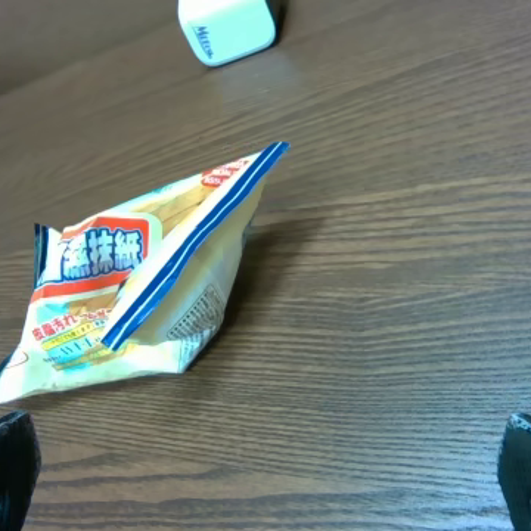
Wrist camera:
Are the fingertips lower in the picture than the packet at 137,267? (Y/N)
Y.
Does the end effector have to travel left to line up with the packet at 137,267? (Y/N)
Y
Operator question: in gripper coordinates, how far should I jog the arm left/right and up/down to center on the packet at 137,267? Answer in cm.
Aligning the claw with the packet at 137,267 in the gripper's own frame takes 6.5 cm left and 3.1 cm down.
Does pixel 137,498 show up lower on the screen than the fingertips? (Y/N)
Y.
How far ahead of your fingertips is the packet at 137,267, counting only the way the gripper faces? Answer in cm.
The approach-axis offset between the TCP and the packet at 137,267 is 14.7 cm.
